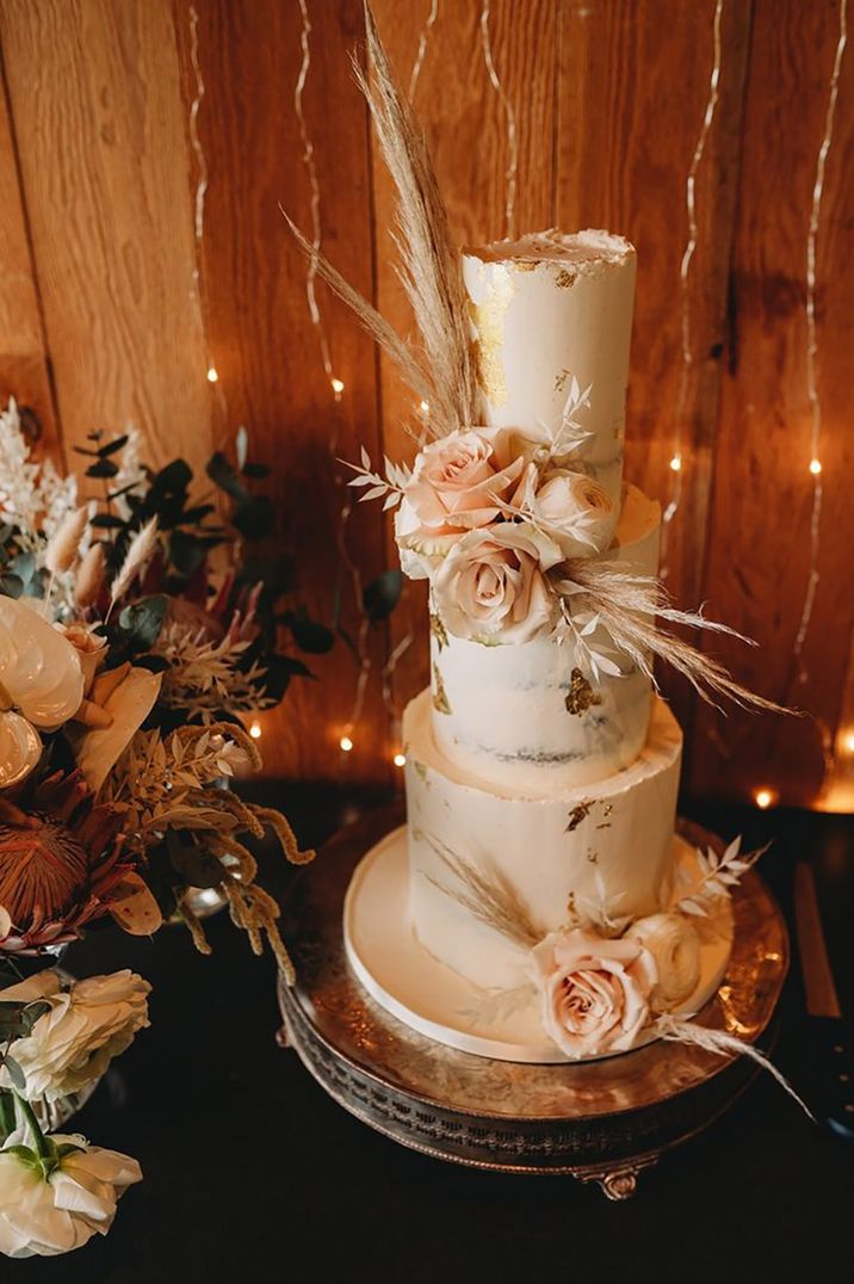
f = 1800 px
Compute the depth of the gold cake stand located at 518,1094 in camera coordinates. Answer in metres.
Around 1.3 metres.
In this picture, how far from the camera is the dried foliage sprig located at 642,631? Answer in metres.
Around 1.2 metres.
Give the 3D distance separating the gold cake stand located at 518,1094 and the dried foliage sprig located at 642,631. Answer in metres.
Around 0.4 metres.
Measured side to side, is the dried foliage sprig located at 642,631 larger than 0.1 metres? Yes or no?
No.
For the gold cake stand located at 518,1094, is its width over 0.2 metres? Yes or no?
Yes.
